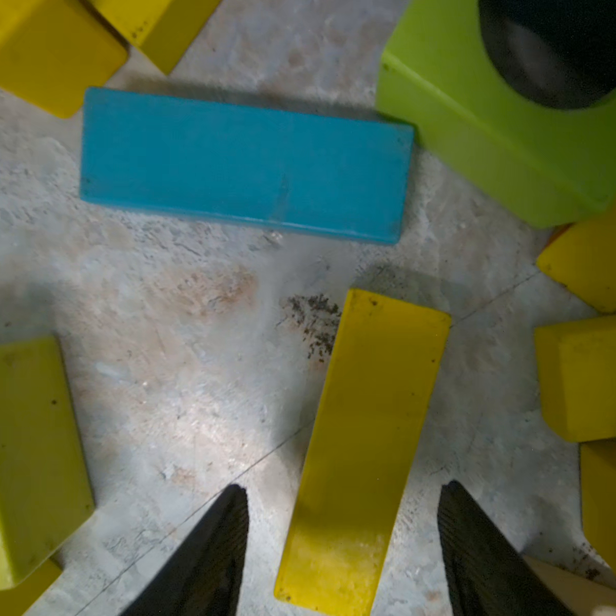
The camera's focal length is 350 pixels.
Prompt: How far above or below the gripper's pointing line does the long yellow block at (393, 334) sit in the in-hand camera (millimeters)? No need to be exact. Reply in plain English.
Response: Should be 39 millimeters up.

Prompt: need to line the fingers up with the long yellow block at (393, 334), which way, left or right? Reply in plain English.
Response: Right for the long yellow block at (393, 334).

Prompt: By how much should the gripper move forward to bring its tips level with the long yellow block at (393, 334) (millimeters)? No need to be exact. Reply in plain English.
Response: 18 millimeters from the fingertips.

